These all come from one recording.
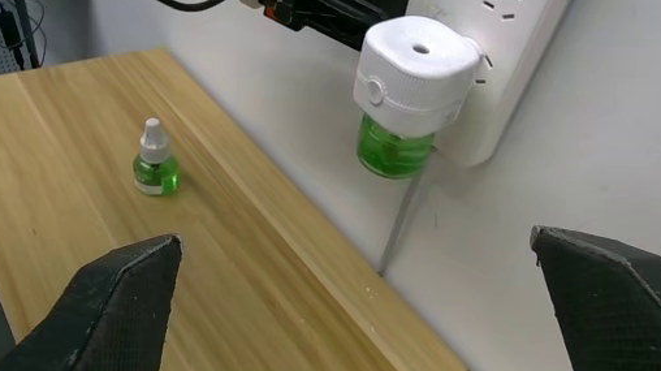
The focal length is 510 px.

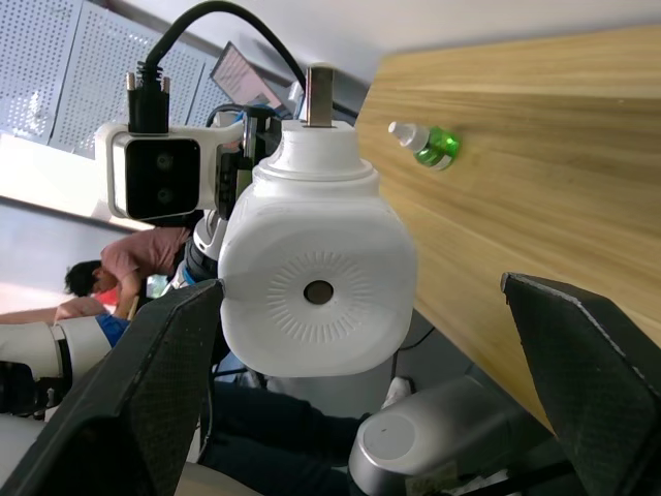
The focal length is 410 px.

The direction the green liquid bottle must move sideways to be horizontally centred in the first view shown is right.
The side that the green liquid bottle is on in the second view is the right.
